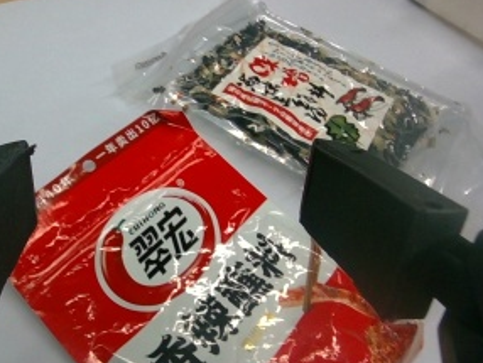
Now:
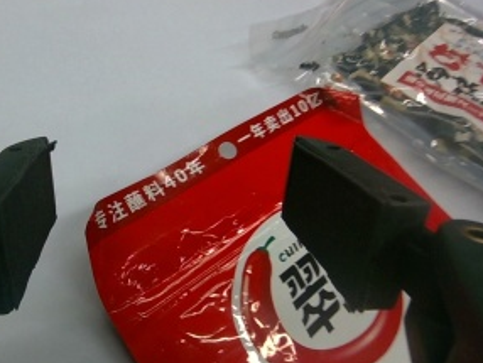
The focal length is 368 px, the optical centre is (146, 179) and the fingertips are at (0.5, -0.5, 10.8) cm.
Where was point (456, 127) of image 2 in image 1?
[255, 122]
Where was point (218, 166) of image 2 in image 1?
[82, 177]
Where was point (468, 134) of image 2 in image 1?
[263, 126]
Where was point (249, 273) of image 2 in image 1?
[107, 245]
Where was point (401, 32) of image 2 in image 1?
[230, 51]
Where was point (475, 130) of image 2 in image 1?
[268, 122]
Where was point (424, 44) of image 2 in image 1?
[246, 58]
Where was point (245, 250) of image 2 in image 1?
[104, 231]
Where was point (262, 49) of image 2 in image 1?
[127, 79]
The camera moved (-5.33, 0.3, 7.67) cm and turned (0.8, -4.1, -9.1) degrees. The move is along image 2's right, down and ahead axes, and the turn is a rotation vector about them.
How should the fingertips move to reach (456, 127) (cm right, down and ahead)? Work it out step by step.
Match in image 1: (255, 122)
Lens distortion: small
Corrected for the turn = (255, 122) rotated by (-0.8, 4.1, 9.1) degrees = (291, 146)
Shift in x = 291 - 456 = -165 px
Pixels from centre = 291 - 146 = 145 px
Depth = (focal length × move right - pixels from centre × move ahead) / shift = (368 × (-5.33) - 145 × 7.67) / (-165) = (-1961.44 - 1112.15) / (-165) = -3073.59 / (-165) = 18.6 cm
Right of the camera ≈ 15.9 cm
Down from the camera ≈ -2.7 cm
From the fingertips = (right, down, depth) - fingertips = (15.9, -2.7, 18.6) - (0.5, -0.5, 10.8) = (15.4, -2.2, 7.8) cm
Between the fingers? no
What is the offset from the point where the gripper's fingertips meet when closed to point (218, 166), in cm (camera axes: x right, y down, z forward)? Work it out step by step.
Match in image 1: (82, 177)
Lens distortion: small
Corrected for the turn = (82, 177) rotated by (-0.8, 4.1, 9.1) degrees = (109, 174)
Shift in x = 109 - 218 = -109 px
Pixels from centre = 109 - 146 = -37 px
Depth = (focal length × move right - pixels from centre × move ahead) / shift = (368 × (-5.33) - (-37) × 7.67) / (-109) = (-1961.44 - (-283.79)) / (-109) = -1677.65 / (-109) = 15.4 cm
Right of the camera = (x - centre x) × depth / focal length = (218 - 146) × 15.4 / 368 = 3.0 cm
Down from the camera = (y - centre y) × depth / focal length = (166 - 179) × 15.4 / 368 = -0.5 cm
From the fingertips = (right, down, depth) - fingertips = (3.0, -0.5, 15.4) - (0.5, -0.5, 10.8) = (2.5, 0.0, 4.6) cm
Between the fingers? no
